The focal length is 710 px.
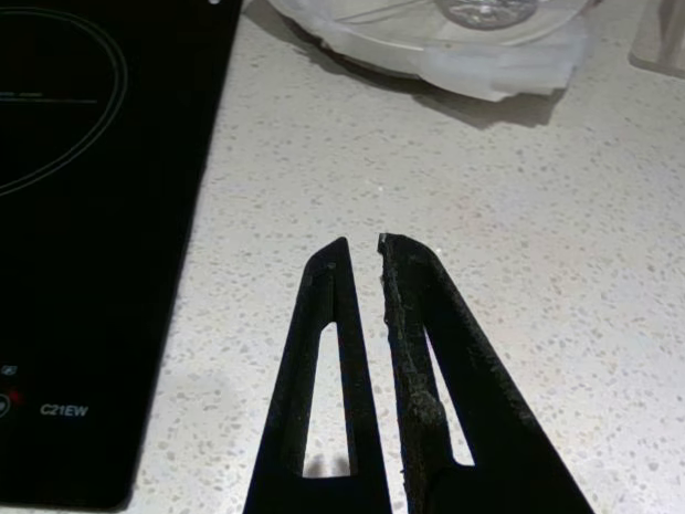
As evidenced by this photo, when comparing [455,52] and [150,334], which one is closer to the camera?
[150,334]

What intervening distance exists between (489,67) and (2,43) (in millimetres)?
320

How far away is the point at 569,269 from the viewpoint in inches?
14.53

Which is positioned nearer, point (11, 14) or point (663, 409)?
point (663, 409)

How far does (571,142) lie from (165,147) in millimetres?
238

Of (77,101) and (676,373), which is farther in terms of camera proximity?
(77,101)

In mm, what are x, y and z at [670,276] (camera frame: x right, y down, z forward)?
(166, 10, 366)

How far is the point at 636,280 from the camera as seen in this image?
0.365m

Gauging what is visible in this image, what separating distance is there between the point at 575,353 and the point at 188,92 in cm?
27.5

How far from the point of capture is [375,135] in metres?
0.429

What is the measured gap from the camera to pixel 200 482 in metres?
0.299

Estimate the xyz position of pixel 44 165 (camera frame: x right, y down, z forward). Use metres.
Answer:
(-0.171, -0.052, 0.406)

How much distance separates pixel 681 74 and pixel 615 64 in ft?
0.130

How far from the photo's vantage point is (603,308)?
1.163ft

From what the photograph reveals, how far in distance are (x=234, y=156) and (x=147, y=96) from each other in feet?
0.247

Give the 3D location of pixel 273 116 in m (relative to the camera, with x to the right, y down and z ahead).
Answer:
(-0.042, -0.085, 0.438)

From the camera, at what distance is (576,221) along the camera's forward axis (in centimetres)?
38.9

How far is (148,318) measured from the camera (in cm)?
34.3

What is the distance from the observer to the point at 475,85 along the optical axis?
15.97 inches

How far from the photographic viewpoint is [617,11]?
50.4cm

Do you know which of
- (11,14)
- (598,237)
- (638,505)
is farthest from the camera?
(11,14)

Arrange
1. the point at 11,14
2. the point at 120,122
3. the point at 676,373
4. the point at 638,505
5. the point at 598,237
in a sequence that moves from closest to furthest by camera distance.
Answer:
the point at 638,505
the point at 676,373
the point at 598,237
the point at 120,122
the point at 11,14

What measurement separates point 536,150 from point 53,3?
1.142 ft
